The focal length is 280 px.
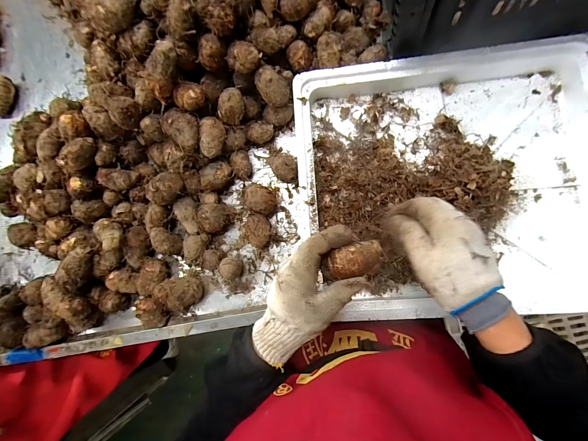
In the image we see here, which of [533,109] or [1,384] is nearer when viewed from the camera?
[533,109]

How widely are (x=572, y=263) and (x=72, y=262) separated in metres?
0.737

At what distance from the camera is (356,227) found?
1.356ft

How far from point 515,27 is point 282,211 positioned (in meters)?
0.443

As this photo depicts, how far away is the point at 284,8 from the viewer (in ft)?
1.373

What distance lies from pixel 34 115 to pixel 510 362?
799mm

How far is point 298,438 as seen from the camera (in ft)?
0.648

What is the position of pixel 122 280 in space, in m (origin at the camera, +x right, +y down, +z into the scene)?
(-0.290, 0.102, 0.477)

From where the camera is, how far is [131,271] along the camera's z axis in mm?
488

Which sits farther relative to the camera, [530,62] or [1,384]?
[1,384]

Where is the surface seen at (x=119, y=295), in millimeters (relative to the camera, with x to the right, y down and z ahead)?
(-296, 128, 481)

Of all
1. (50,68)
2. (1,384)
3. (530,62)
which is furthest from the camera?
(50,68)

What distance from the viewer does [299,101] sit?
0.441 metres

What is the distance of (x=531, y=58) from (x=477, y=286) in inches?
15.38

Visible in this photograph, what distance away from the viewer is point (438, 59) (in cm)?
42.8

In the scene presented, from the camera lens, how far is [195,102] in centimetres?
42.9

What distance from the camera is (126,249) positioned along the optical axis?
472mm

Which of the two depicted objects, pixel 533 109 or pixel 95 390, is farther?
pixel 95 390

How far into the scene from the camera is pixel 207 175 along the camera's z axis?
1.538 feet

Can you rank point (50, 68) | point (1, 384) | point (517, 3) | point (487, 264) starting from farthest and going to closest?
point (50, 68), point (1, 384), point (517, 3), point (487, 264)

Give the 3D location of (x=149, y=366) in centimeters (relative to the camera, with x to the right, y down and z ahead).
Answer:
(-60.0, 60.9, 117.5)

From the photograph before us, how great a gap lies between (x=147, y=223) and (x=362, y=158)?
0.371 metres

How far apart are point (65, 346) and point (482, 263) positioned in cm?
63.6
